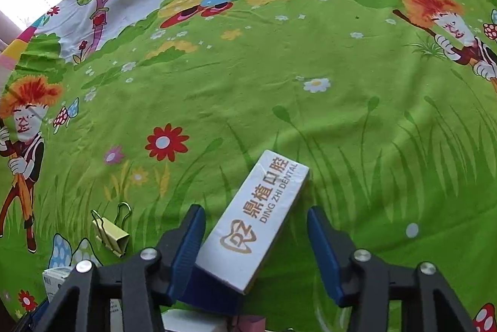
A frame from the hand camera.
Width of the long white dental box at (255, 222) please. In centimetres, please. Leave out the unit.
3.0
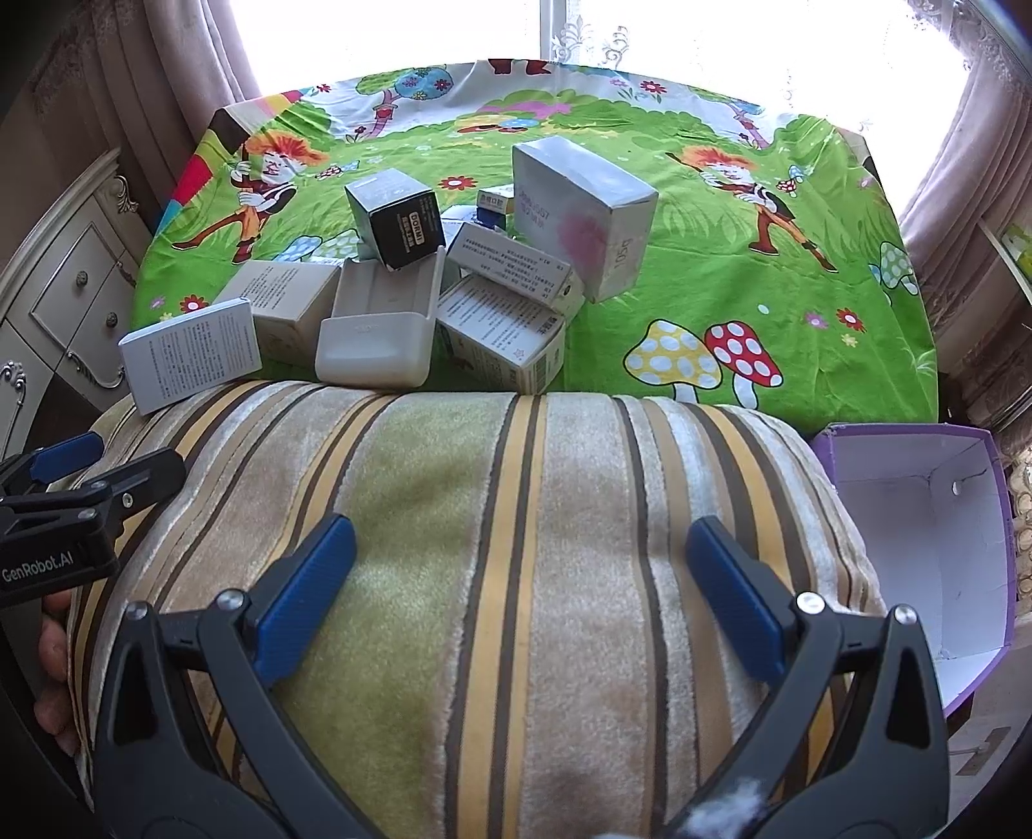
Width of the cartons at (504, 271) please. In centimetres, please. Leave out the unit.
2.5
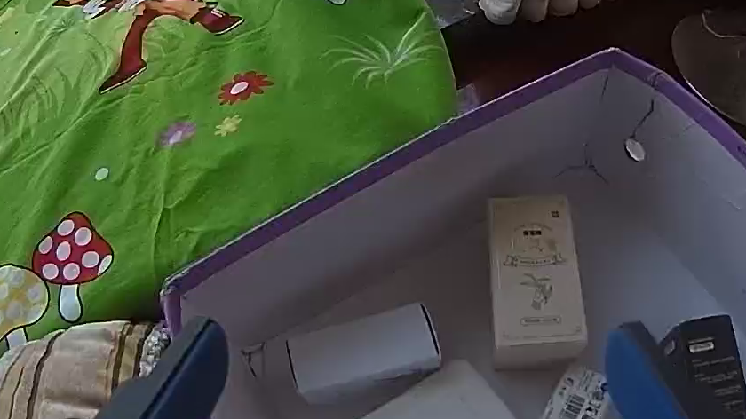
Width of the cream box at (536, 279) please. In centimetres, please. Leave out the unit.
5.3
